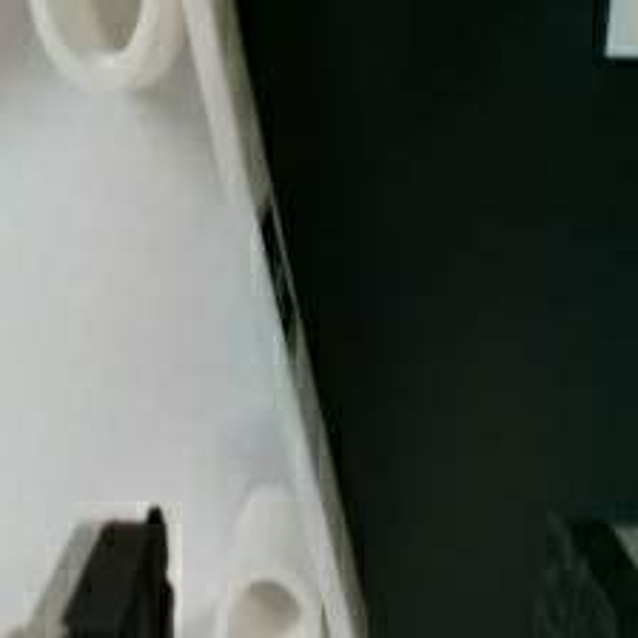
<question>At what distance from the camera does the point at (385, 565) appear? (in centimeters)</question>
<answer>16.7 cm</answer>
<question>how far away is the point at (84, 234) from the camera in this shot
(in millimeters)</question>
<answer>147 mm</answer>
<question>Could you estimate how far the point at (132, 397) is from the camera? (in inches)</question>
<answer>6.2 in</answer>
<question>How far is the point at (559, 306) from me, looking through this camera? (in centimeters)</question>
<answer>14.9 cm</answer>
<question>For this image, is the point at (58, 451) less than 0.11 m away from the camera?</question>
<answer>No</answer>
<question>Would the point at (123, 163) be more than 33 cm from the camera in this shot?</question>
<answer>No</answer>
